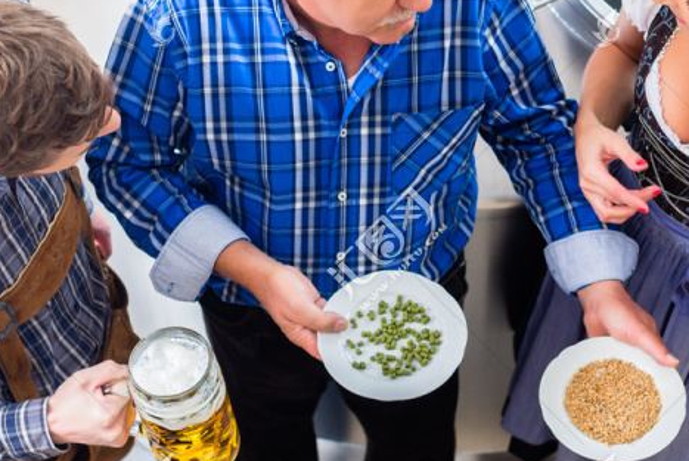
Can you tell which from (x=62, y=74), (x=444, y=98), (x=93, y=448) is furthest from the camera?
(x=93, y=448)

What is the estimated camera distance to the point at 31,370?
1.71 m

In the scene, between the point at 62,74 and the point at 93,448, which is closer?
the point at 62,74

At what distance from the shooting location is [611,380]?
1665 millimetres

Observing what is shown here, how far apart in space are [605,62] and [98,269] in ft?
2.72

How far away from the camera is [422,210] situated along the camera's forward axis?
5.56 feet

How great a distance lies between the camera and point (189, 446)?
1.51m

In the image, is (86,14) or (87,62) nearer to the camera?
(87,62)

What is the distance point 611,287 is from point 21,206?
82 centimetres

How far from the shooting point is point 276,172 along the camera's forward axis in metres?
1.62

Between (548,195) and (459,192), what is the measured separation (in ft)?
0.43

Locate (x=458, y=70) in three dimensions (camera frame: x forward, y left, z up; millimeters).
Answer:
(1600, -154, 216)

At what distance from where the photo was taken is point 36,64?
4.43 ft

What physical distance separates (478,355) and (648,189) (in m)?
0.69

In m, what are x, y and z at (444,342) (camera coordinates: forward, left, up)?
(1.66, -0.14, -0.16)

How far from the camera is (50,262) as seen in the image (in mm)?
1619

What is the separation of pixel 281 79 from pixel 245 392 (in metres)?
0.59

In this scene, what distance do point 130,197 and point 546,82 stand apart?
24.1 inches

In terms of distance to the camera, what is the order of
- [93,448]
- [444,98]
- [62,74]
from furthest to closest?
[93,448], [444,98], [62,74]

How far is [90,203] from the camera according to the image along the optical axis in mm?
2017

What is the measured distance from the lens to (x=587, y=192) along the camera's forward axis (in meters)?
1.66

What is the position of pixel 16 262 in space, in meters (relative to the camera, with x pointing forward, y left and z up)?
(1.57, 0.43, -0.04)

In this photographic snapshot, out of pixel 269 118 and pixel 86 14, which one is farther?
pixel 86 14
